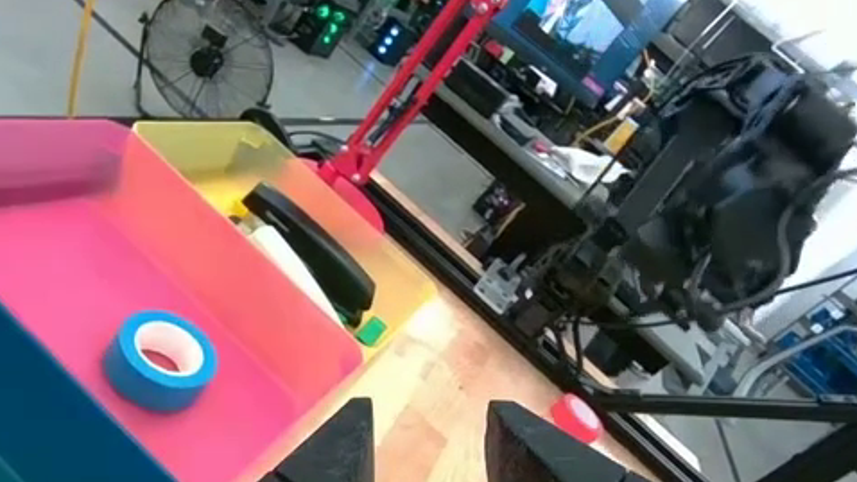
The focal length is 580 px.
How much is the width of the blue tape roll? Tell me briefly. -> The estimated width of the blue tape roll is 5.8cm.
Quick one: depth of the blue tape roll? Tell me briefly. -> Relative to the camera, the blue tape roll sits at a depth of 33.5cm.
